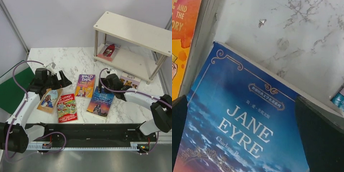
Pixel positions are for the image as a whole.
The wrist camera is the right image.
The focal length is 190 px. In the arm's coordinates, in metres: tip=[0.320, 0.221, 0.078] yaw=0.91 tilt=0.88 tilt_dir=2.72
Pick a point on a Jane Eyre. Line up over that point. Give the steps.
Jane Eyre: pixel (238, 132)
Going straight down, the gripper lands at: (250, 95)
Gap right in the image ≈ -0.013 m
Gap up in the image ≈ -0.038 m
Image right, in the arm's axes = (cos(yaw), sin(yaw)) = (cos(0.91), sin(0.91)) = (0.614, 0.790)
Image up, in the arm's axes = (-sin(yaw), cos(yaw)) = (-0.790, 0.614)
Move = gap right × image right + gap up × image up = -0.013 × (0.614, 0.790) + (-0.038) × (-0.790, 0.614) = (0.022, -0.034) m
Goal = tip + move = (0.320, 0.221) + (0.022, -0.034) = (0.342, 0.187) m
Length of the move = √(0.022² + (-0.034)²) = 0.040 m
Lined up before the move (within 0.02 m)? 0.040 ≥ 0.02, so no
